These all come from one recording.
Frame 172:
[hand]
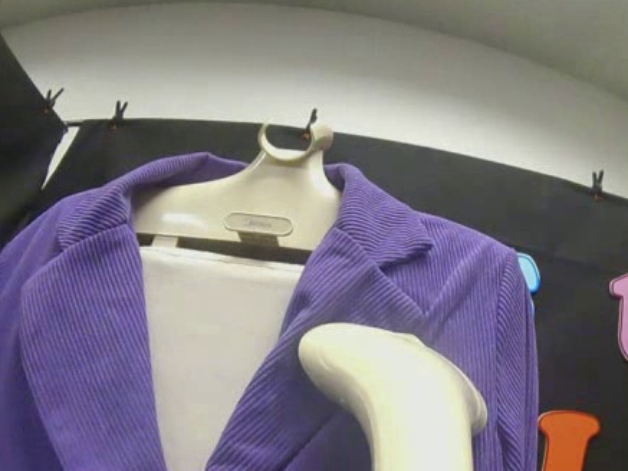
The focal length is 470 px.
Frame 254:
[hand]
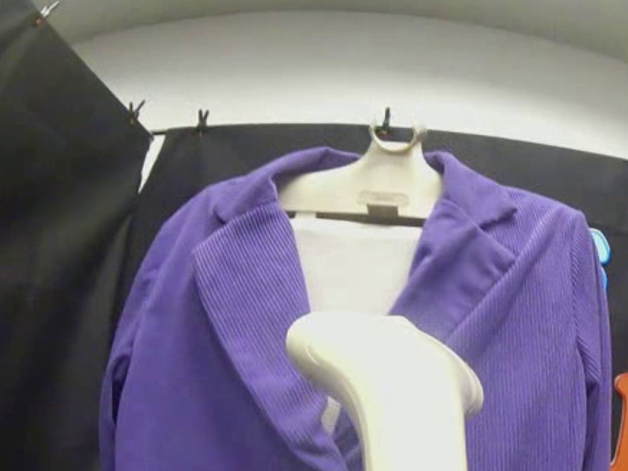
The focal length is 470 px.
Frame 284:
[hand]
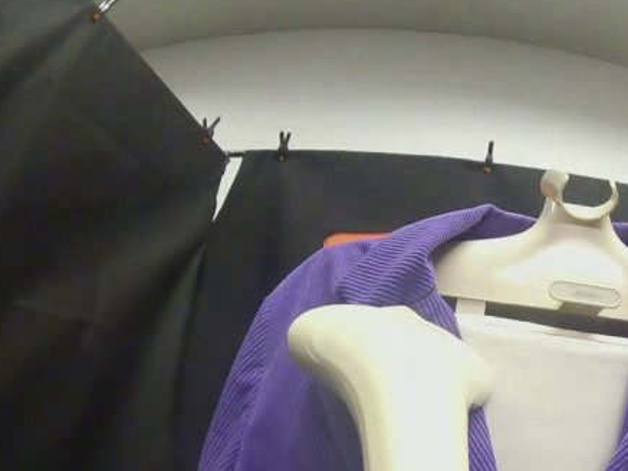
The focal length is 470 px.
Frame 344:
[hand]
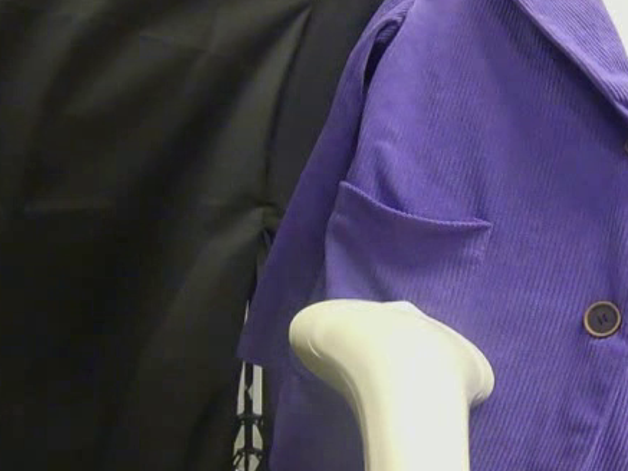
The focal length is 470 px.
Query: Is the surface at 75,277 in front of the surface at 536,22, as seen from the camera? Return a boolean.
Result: False
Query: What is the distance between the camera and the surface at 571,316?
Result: The surface at 571,316 has a depth from the camera of 23.1 cm.
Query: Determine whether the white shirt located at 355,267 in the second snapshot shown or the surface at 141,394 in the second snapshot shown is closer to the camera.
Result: Looking at the white shirt located at 355,267 in the second snapshot shown and the surface at 141,394 in the second snapshot shown, the camera sits closer to the surface at 141,394 in the second snapshot shown.
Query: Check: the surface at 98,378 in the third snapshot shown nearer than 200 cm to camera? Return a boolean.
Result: True
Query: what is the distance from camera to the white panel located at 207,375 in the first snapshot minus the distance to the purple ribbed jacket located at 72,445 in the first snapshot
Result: From the camera, the white panel located at 207,375 in the first snapshot is more distant than the purple ribbed jacket located at 72,445 in the first snapshot by 5.1 cm.
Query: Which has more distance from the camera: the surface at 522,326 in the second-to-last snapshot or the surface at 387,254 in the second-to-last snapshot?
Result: Of the pair the surface at 387,254 in the second-to-last snapshot and the surface at 522,326 in the second-to-last snapshot, the one farther out is the surface at 387,254 in the second-to-last snapshot.
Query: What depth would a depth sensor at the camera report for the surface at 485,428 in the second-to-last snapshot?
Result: The surface at 485,428 in the second-to-last snapshot is at a depth of 22.1 cm.
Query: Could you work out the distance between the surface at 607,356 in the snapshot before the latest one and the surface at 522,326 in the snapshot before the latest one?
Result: The distance separating the surface at 607,356 in the snapshot before the latest one and the surface at 522,326 in the snapshot before the latest one is roughly 5.9 cm.
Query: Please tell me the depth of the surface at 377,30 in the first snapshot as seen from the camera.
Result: The camera sees the surface at 377,30 in the first snapshot at a depth of 218.7 cm.
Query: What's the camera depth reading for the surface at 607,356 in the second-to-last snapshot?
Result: The camera sees the surface at 607,356 in the second-to-last snapshot at a depth of 23.5 cm.
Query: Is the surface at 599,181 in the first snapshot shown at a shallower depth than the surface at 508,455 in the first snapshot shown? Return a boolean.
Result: False
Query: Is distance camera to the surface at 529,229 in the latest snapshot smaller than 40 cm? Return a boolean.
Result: True
